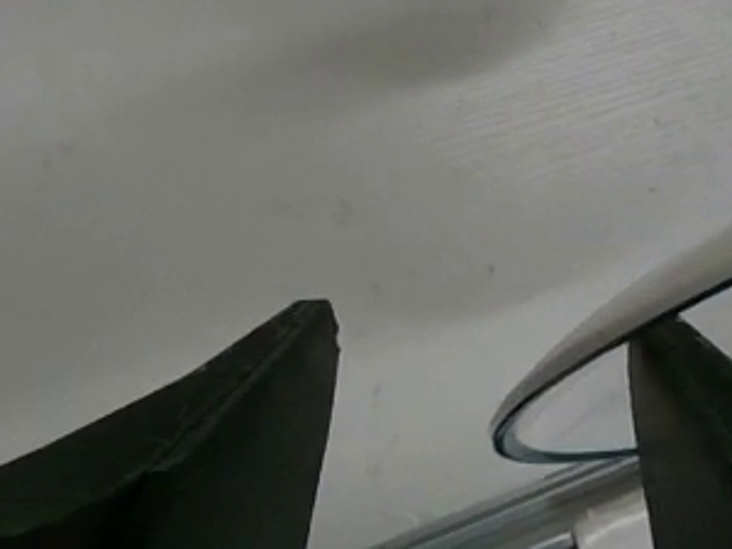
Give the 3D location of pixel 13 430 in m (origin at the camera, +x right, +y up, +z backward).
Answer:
(-0.121, -0.054, -0.358)

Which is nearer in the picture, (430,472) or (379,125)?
(379,125)

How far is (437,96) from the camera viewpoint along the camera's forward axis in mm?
327

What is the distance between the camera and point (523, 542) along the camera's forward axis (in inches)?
17.47

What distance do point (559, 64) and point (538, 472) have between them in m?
0.189

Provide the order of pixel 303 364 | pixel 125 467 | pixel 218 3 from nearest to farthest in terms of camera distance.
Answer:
1. pixel 125 467
2. pixel 303 364
3. pixel 218 3

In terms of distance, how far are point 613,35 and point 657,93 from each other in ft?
0.104

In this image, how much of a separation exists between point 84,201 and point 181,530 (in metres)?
0.243

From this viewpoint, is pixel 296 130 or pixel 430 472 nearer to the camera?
pixel 296 130

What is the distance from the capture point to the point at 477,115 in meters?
0.333

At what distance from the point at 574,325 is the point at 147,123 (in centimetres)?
18.5

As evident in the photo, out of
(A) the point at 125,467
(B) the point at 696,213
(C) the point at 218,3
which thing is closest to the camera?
(A) the point at 125,467

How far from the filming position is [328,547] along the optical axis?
418 mm

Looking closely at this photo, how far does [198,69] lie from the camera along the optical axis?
0.307 metres

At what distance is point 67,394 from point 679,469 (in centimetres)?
28.5

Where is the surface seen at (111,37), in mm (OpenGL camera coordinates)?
(-76, 71, -297)

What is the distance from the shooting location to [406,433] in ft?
1.302

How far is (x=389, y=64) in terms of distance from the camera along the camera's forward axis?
1.041 feet

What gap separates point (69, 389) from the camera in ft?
1.161

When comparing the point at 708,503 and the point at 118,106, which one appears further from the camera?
the point at 118,106

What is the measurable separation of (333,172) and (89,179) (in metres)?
0.078

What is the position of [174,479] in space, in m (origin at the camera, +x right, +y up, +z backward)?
(-0.017, -0.018, -0.091)

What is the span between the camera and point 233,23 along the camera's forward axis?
30.1cm
